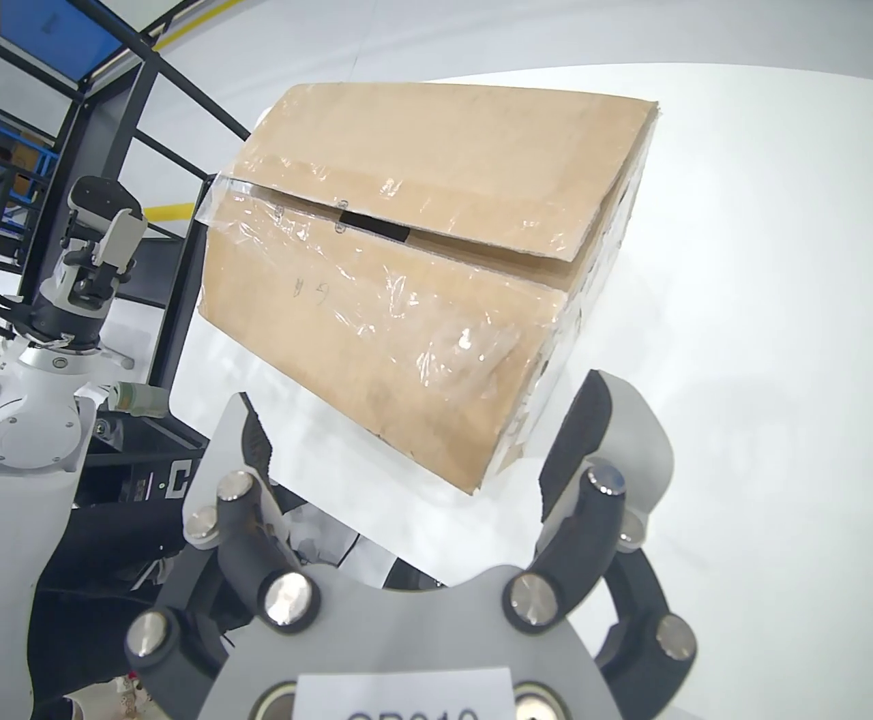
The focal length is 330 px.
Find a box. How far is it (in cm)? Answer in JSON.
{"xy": [423, 271], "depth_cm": 20.6}
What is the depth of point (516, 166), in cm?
19.0
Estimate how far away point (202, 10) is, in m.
2.140
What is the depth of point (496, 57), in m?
1.131
